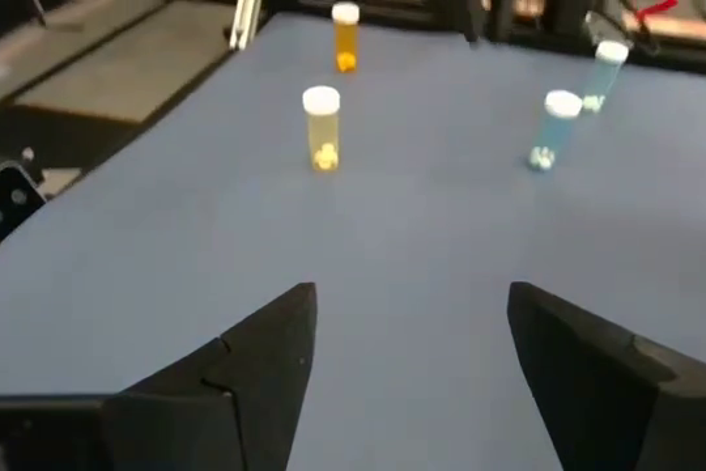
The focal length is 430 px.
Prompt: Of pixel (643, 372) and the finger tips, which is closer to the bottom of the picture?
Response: pixel (643, 372)

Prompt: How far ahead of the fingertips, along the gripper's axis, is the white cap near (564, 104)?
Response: 238 mm

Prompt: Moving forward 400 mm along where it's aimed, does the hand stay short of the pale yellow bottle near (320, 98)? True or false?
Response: false

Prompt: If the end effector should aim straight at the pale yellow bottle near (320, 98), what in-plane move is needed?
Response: left: 56 mm, up: 39 mm

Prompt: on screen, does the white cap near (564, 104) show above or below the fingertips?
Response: above

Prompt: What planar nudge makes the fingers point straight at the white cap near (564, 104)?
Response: right: 126 mm, up: 35 mm

